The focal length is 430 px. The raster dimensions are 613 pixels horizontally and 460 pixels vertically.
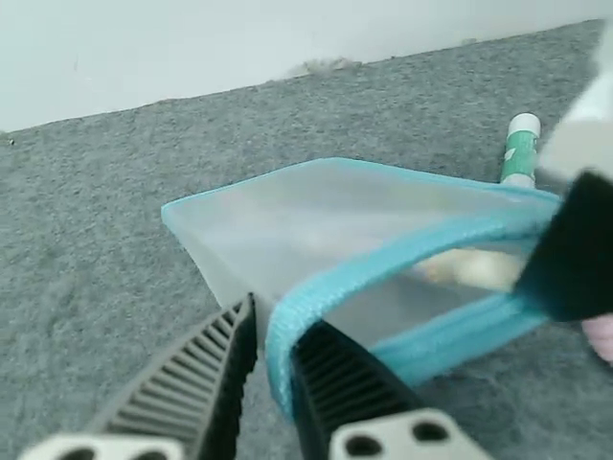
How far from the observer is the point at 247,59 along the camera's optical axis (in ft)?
1.385

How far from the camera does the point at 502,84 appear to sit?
1.244 feet

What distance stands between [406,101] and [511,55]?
0.414 ft

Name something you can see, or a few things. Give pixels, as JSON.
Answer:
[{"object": "pouch", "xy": [345, 224]}]

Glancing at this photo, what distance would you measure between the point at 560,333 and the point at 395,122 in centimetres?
21.1

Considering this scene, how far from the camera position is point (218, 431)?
0.081 meters

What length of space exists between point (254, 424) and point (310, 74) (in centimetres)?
34.8

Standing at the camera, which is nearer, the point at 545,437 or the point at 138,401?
the point at 138,401

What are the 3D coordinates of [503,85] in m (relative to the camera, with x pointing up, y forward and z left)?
(0.126, 0.378, -0.173)

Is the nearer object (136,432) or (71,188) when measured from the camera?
(136,432)

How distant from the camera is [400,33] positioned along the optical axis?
42.5cm

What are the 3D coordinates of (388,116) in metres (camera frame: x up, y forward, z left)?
(0.097, 0.367, -0.071)

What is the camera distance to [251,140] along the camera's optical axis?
367 millimetres

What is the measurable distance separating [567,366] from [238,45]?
0.368m

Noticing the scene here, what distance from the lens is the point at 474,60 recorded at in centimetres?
41.8

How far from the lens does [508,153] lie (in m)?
0.293

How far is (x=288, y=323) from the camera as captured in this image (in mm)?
100

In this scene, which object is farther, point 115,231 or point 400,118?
point 400,118
